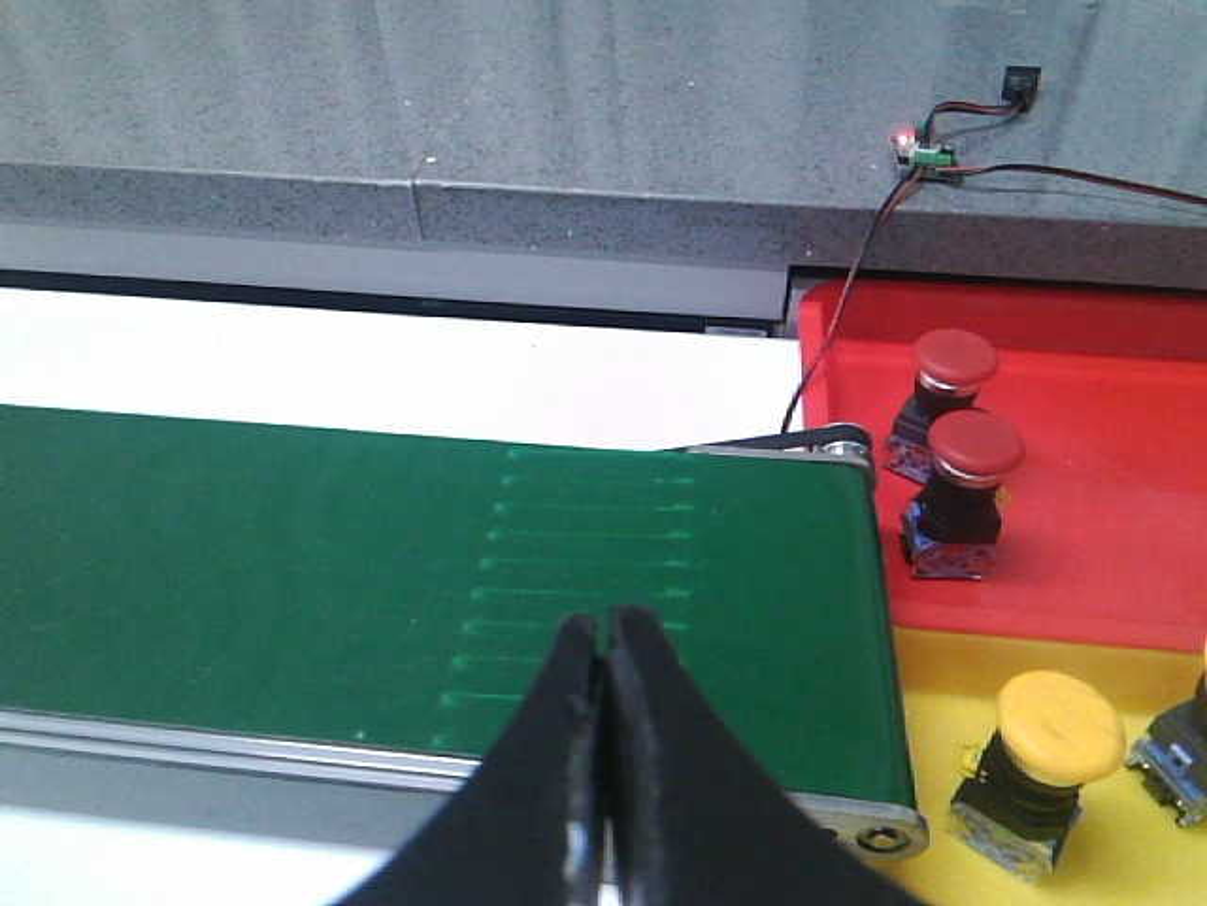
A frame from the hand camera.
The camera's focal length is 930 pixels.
Q: With fingers that open to 6 cm, is the red button located at (957, 357) too wide for the gripper to close around it? (Y/N)
A: N
Q: What 3D move in camera directions (left/right, up/down, forward/back) takes the yellow button located at (1062, 731) to the position of the yellow tray located at (1128, 857)?
A: right by 4.7 cm, down by 6.1 cm, forward by 4.6 cm
Q: In terms of width, is the yellow button located at (1062, 731) smaller than 8 cm? (Y/N)
A: Y
Q: Looking from the red tray located at (1100, 382) in the image, is the yellow button located at (1062, 731) up or down?
A: down
